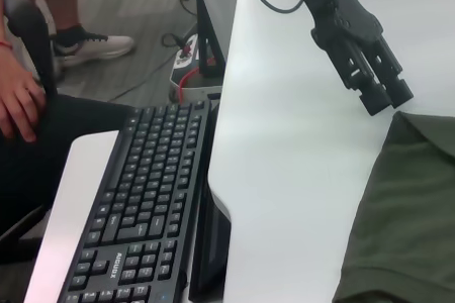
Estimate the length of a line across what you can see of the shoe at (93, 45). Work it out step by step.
Actual size: about 9.2 cm
Edges: (91, 33), (96, 59)
Size in pixels = sqrt((96 - 91)^2 + (59 - 33)^2) = 26 px
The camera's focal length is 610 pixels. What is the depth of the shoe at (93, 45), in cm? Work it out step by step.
Distance from the camera = focal length * actual size / size in pixels = 610 * 9.2 / 26 = 215.8 cm
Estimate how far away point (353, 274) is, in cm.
38.5
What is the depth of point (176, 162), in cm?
78.1
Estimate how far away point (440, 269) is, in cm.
38.2
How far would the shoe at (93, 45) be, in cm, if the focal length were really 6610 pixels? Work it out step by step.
Distance from the camera = focal length * actual size / size in pixels = 6610 * 9.2 / 26 = 2338.9 cm
